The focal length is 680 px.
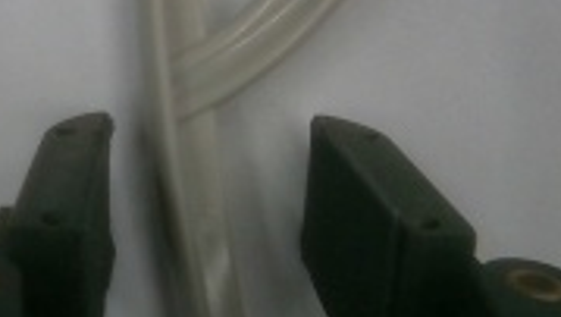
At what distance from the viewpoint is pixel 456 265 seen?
0.073 m

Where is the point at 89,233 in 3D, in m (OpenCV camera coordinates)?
(-0.020, 0.008, 0.070)

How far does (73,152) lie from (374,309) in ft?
0.126

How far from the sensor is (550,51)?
0.121 m

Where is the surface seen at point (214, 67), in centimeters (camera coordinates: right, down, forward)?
(-1.1, -1.5, 10.9)

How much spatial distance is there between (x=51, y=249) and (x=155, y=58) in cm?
4.7

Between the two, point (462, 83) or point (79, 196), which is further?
point (462, 83)

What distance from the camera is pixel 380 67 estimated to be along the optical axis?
0.381ft

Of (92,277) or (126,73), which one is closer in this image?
(92,277)

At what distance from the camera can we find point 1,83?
0.344 ft

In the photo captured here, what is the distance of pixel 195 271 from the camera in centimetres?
10.5

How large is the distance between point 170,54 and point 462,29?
0.159 feet

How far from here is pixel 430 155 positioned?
117 millimetres

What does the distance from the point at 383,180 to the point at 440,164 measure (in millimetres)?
40

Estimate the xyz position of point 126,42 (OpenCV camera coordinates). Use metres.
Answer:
(-0.025, -0.019, 0.109)

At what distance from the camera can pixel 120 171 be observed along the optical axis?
10.8cm

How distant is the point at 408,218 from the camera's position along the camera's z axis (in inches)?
2.88

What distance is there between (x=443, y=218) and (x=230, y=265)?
0.042 meters

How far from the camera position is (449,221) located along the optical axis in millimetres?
74

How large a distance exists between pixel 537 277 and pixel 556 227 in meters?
0.050

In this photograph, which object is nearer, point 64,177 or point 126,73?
point 64,177
